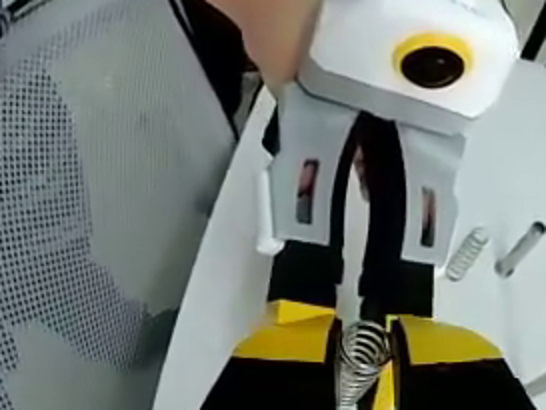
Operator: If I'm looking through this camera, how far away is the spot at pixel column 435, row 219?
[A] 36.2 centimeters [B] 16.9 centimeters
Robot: B
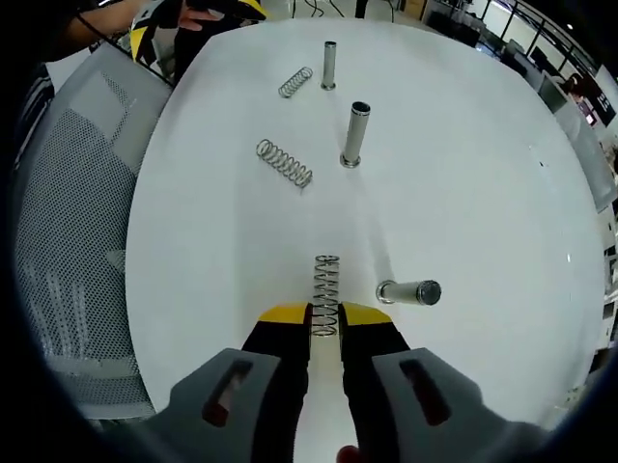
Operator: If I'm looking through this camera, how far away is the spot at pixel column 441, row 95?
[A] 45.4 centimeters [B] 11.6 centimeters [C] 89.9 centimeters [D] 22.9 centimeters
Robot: D
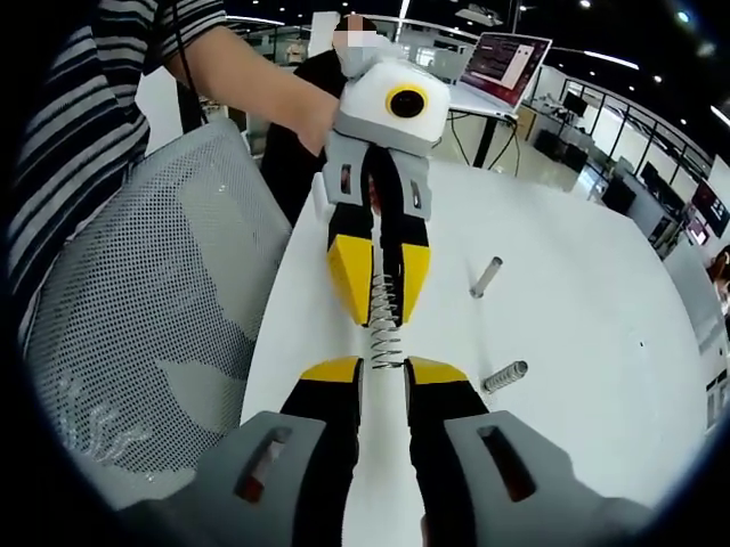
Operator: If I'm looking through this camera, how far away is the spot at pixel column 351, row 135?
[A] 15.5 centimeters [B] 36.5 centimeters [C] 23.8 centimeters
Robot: A
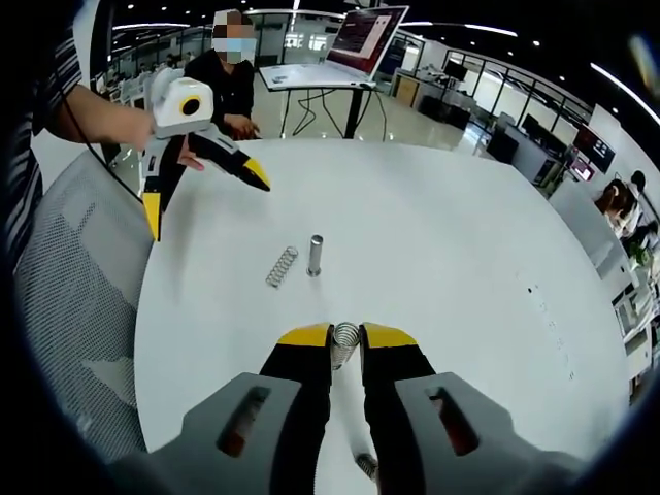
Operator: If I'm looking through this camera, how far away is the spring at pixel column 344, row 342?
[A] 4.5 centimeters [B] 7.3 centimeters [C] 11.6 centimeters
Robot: C
